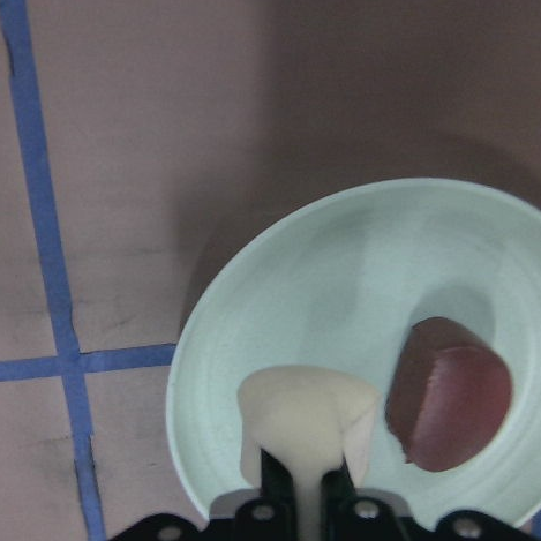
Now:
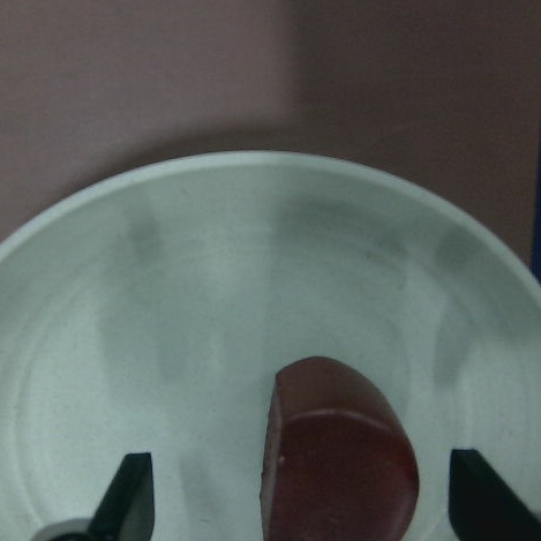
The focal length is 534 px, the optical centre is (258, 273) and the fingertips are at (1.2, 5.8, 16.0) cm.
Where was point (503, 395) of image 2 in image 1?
out of view
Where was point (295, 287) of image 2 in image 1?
[426, 269]
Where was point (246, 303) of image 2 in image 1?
[391, 278]
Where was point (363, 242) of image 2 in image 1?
[476, 239]
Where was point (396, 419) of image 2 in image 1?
[497, 357]
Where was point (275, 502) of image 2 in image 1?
[421, 409]
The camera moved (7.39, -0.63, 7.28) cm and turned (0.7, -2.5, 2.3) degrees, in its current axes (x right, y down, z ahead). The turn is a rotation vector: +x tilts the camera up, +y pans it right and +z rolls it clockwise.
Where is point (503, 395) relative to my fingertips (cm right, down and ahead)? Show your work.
Same point in image 1: out of view, so can't triangulate
Estimated depth ≈ 16.8 cm
Right of the camera = (x − centre x) × depth ÷ focal length = (503 − 258) × 16.8 ÷ 534 = 7.7 cm
Down from the camera = (y − centre y) × depth ÷ focal length = (395 − 273) × 16.8 ÷ 534 = 3.8 cm
From the fingertips = (right, down, depth) − fingertips = (7.7, 3.8, 16.8) − (1.2, 5.8, 16.0) = (6.5, -2.0, 0.8) cm
Between the fingers? no
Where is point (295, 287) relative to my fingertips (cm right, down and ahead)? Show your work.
Same point in image 1: (426, 269)
Lens distortion: small
Corrected for the turn = (426, 269) rotated by (-0.7, 2.5, -2.3) degrees = (452, 268)
Disparity in x = 452 − 295 = 157 px
Pixels from centre = 452 − 258 = 194 px
Depth = (focal length × move right − pixels from centre × move ahead) ÷ disparity = (534 × 7.39 − 194 × 7.28) ÷ 157 = (3946.26 − 1412.32) ÷ 157 = 2533.94 ÷ 157 = 16.1 cm
Right of the camera = (x − centre x) × depth ÷ focal length = (295 − 258) × 16.1 ÷ 534 = 1.1 cm
Down from the camera = (y − centre y) × depth ÷ focal length = (287 − 273) × 16.1 ÷ 534 = 0.4 cm
From the fingertips = (right, down, depth) − fingertips = (1.1, 0.4, 16.1) − (1.2, 5.8, 16.0) = (-0.1, -5.4, 0.1) cm
Between the fingers? no
